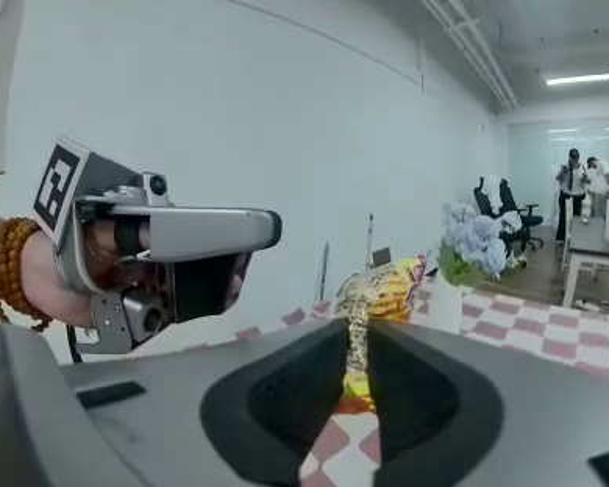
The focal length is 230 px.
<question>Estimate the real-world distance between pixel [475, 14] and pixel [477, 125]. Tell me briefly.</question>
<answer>Roughly 5.5 feet.</answer>
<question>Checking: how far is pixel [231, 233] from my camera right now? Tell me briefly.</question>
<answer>Approximately 0.5 feet.</answer>
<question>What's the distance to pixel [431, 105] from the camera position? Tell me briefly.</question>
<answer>About 6.2 feet from the camera.</answer>
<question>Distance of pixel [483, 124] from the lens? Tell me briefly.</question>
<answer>9.2 feet, roughly.</answer>
